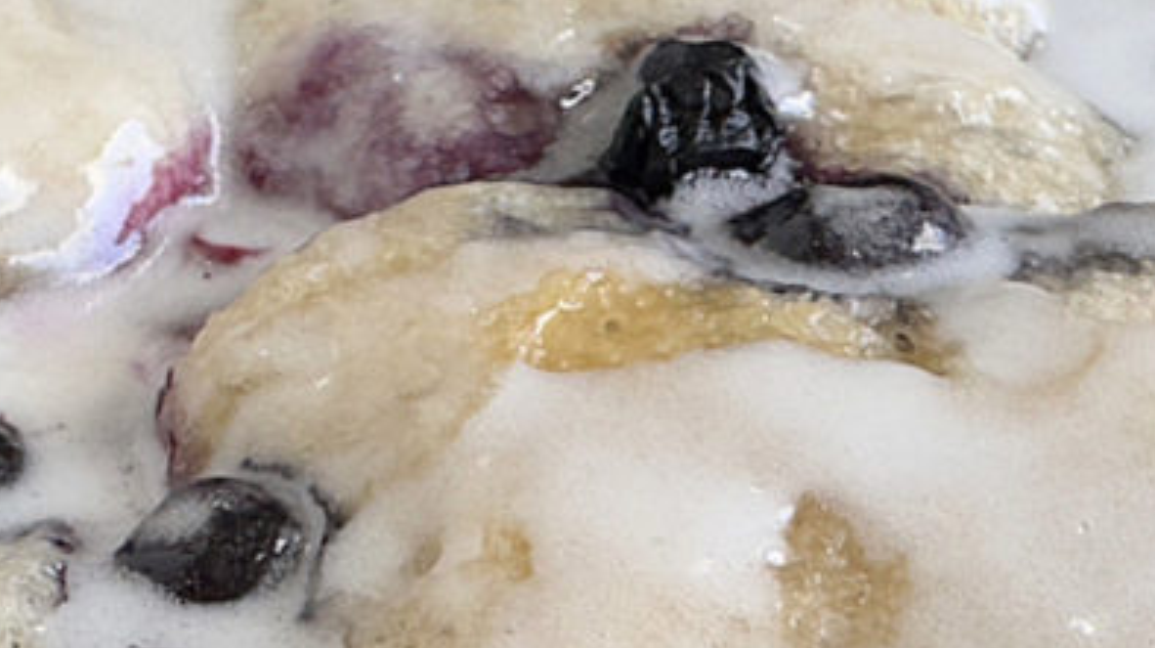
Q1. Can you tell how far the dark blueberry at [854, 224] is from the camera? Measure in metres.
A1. 0.204 m.

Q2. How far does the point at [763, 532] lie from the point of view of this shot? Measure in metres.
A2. 0.184 m.

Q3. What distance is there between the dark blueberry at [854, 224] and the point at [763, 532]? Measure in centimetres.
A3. 2.5 cm.

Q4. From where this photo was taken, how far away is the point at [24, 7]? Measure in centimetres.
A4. 22.0 cm.

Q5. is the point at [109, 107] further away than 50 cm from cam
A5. No.

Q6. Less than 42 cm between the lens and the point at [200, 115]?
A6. Yes.

